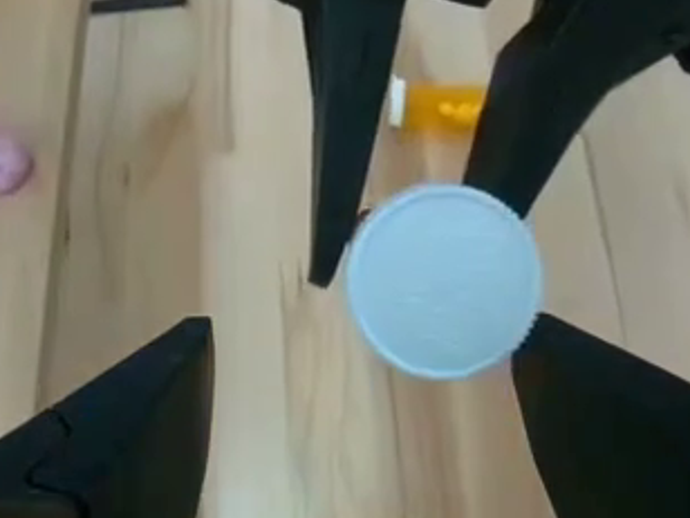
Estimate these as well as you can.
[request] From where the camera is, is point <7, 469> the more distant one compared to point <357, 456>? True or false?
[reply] False
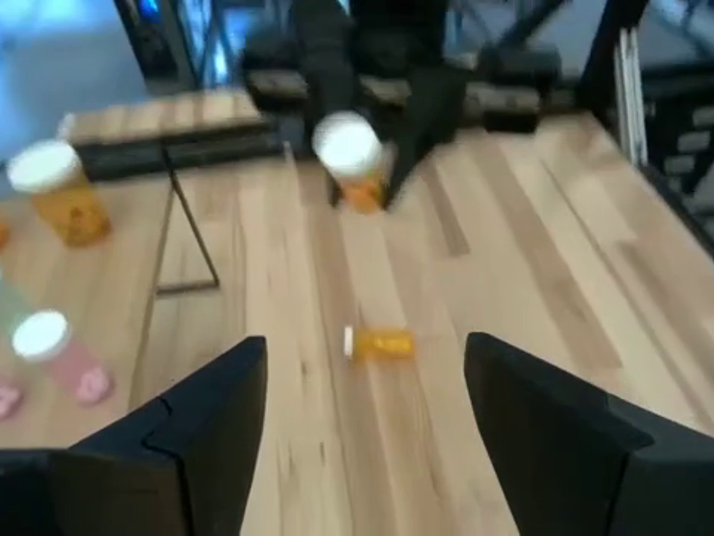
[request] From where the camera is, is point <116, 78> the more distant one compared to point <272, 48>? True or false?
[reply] True
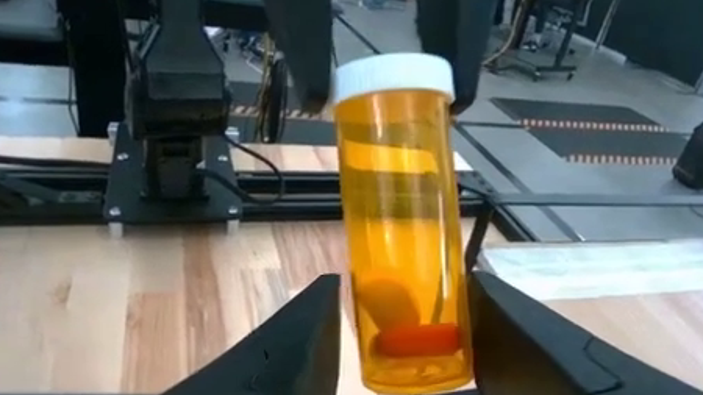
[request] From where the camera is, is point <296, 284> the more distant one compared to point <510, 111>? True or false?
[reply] False
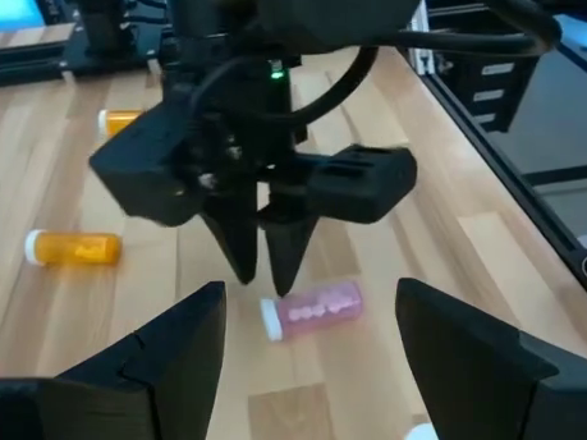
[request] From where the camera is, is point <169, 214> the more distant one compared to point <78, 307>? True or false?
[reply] False
